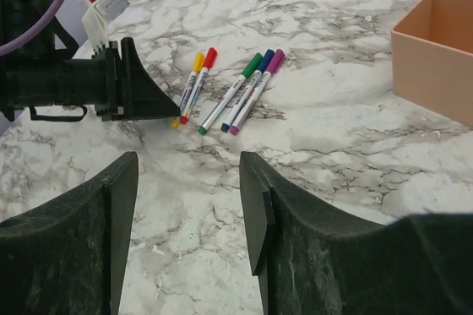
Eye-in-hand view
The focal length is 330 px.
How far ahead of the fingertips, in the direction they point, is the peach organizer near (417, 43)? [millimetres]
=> around 144 mm
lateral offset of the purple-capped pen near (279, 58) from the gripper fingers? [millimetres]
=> 113 mm right
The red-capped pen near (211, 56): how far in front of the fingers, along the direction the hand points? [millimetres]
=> around 322 mm
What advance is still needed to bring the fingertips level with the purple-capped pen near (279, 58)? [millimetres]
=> around 266 mm
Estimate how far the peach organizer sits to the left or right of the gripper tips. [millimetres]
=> 192 mm right
